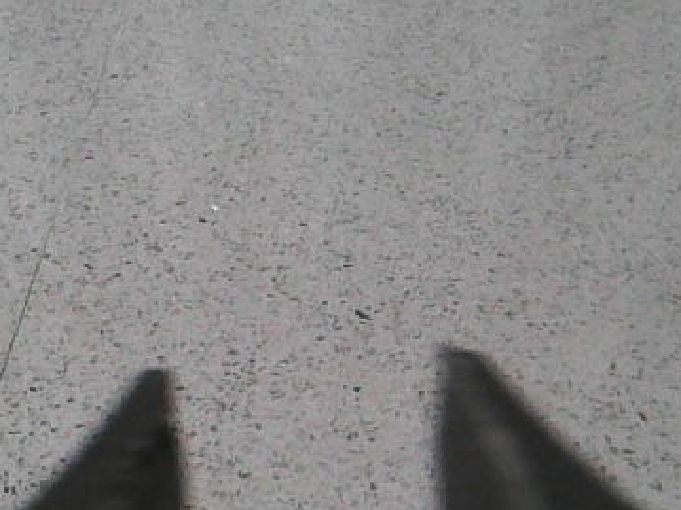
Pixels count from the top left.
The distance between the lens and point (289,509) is 292 mm.
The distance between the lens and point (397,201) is 396 mm.
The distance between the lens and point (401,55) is 480 mm.
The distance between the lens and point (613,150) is 433 mm.
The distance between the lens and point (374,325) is 347 mm.
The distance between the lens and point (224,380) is 324 mm.
